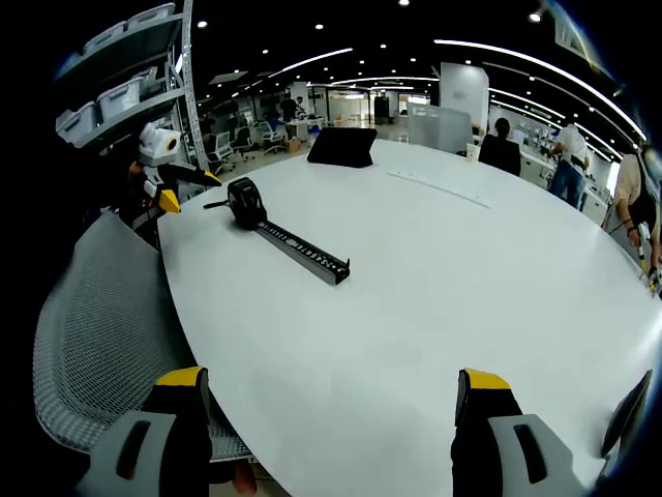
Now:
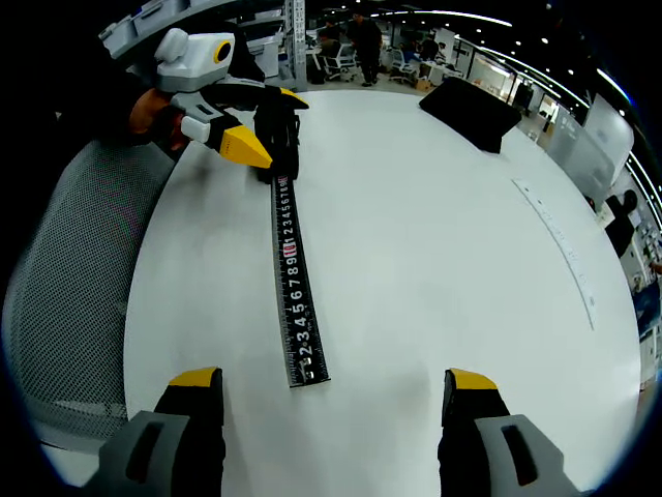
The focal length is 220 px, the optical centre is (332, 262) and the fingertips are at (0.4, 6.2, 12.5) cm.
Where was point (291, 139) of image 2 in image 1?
[245, 200]
